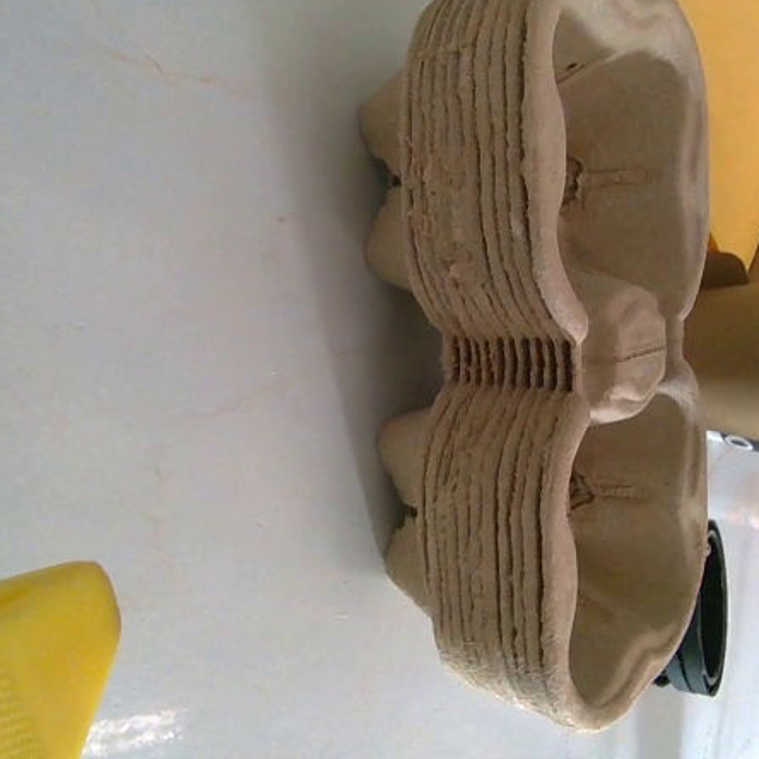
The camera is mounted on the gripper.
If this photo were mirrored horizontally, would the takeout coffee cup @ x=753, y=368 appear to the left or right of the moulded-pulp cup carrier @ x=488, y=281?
Left
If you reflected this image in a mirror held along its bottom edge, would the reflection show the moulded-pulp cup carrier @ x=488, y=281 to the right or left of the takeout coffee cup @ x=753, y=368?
Left
